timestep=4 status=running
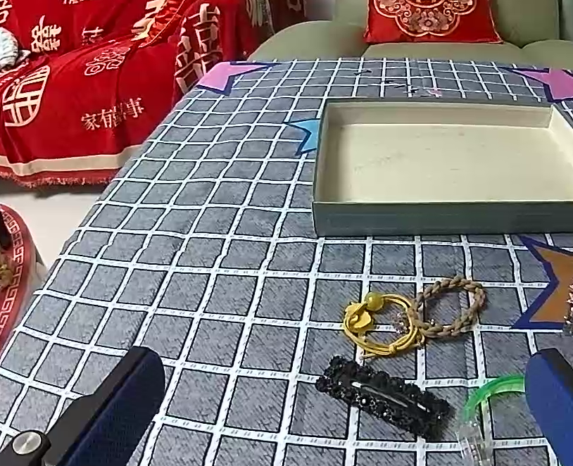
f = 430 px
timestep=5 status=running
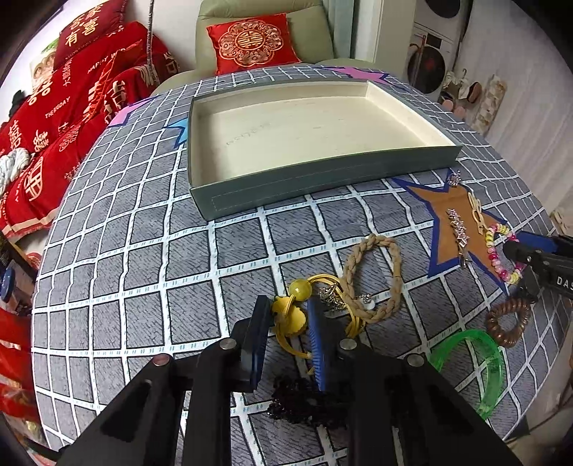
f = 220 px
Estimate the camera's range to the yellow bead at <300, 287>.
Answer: 12.0 cm.
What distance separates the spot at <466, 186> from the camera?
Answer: 19.2 cm.
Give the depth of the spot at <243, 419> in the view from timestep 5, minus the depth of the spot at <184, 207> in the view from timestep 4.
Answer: -32.4 cm.
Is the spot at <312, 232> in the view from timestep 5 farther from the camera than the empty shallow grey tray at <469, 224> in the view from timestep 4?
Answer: No.
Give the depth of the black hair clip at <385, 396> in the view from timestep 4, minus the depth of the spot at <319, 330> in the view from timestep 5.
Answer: 15.4 cm.
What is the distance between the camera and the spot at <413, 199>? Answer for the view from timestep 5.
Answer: 17.5 cm.
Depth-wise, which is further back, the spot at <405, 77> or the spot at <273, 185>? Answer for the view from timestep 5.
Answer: The spot at <405, 77>.
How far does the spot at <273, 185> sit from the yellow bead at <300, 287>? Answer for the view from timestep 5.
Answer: 7.6 cm.
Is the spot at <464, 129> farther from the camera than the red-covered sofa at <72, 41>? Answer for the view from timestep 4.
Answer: No.
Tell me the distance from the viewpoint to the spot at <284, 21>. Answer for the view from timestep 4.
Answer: 159.0 cm.
